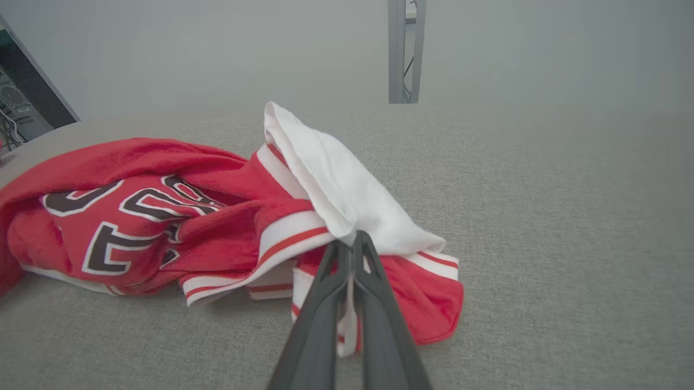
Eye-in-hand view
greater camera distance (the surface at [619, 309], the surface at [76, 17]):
surface at [76, 17]
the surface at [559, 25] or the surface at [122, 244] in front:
surface at [122, 244]
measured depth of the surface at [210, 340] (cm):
14.8
